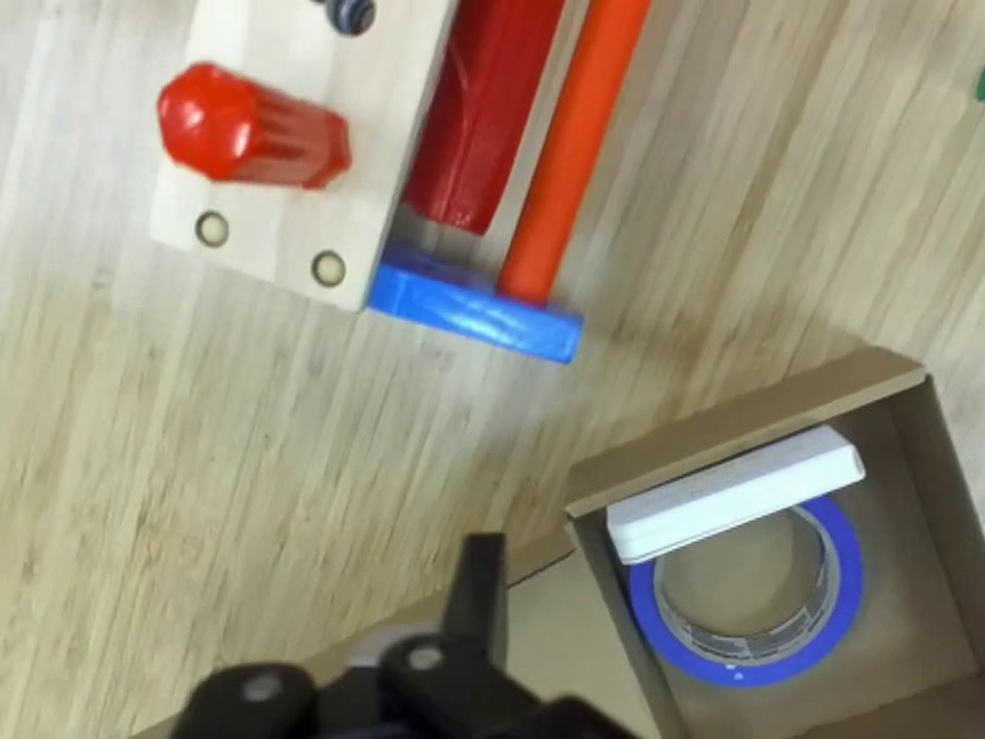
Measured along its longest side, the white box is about nine centimetres.
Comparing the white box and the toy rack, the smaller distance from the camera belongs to the toy rack.
